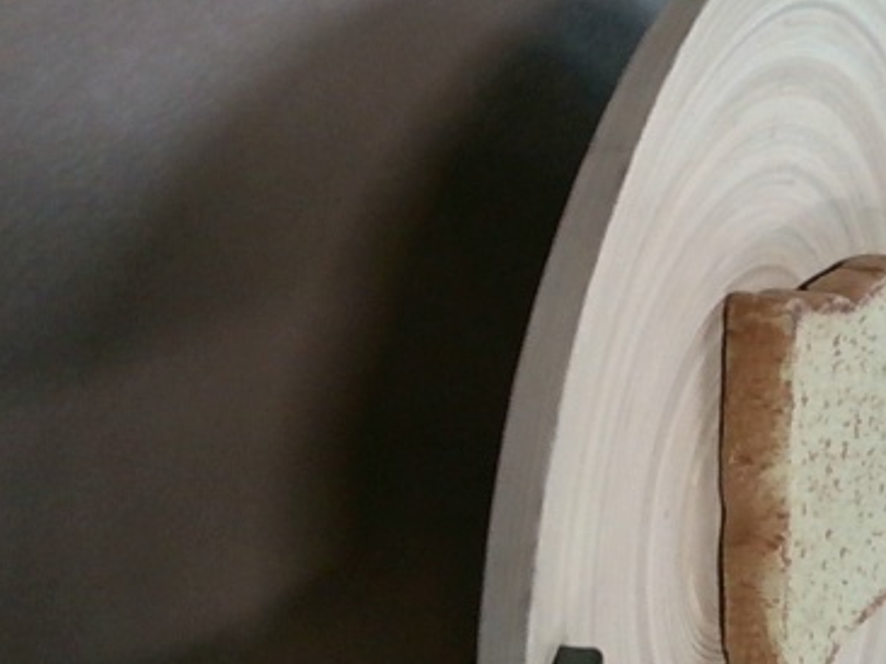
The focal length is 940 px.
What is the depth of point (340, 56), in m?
0.175
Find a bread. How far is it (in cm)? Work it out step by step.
Position in the image: (850, 371)
Endpoints: (848, 262), (848, 633)
Apparent span = 633 - 262 = 371 px
Real span ~ 10.7 cm
Distance = focal length * real span / apparent span = 940 * 10.7 / 371 = 27.1 cm
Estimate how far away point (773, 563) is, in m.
0.234
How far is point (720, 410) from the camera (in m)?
0.235
